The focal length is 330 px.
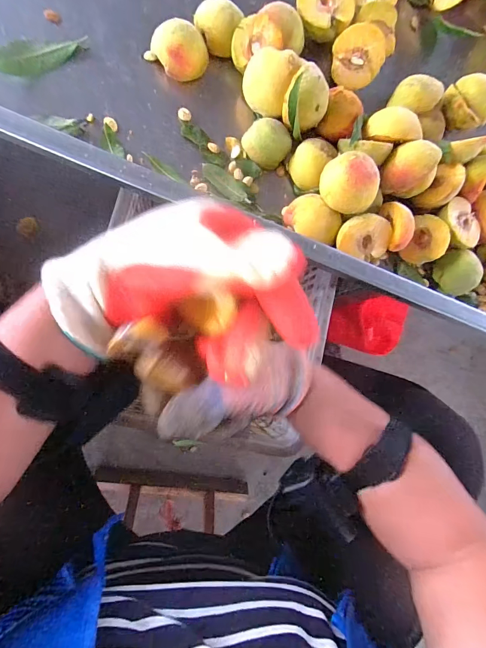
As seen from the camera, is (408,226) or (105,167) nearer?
(105,167)

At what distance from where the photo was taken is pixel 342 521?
0.327 meters

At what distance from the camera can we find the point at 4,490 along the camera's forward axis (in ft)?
0.746

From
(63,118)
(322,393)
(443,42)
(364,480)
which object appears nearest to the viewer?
(364,480)

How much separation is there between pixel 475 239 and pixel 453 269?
0.044 metres

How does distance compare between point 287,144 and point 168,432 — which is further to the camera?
point 287,144

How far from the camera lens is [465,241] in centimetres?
39.7

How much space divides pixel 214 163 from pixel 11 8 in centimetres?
25.8

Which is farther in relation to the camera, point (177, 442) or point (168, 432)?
point (177, 442)

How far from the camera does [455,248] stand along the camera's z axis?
39.8 cm

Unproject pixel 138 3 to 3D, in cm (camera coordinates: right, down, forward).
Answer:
(-11.8, -36.4, 37.8)

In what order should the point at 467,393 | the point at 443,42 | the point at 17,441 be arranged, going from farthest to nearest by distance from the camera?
the point at 467,393, the point at 443,42, the point at 17,441

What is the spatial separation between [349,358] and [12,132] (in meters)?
0.861

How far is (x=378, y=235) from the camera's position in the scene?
14.57 inches

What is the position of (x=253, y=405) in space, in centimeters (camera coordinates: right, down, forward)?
(0.7, 5.8, 23.7)

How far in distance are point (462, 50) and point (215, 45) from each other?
37.3 cm

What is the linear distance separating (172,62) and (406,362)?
2.876ft

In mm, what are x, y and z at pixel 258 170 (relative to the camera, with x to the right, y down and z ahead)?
(18, -176, 382)

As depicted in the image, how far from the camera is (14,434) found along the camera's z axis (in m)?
0.211

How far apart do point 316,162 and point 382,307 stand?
10.96 inches

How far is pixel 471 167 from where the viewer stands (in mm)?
397

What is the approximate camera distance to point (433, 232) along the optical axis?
0.390 meters

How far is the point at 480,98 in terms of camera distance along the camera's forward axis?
0.412 meters
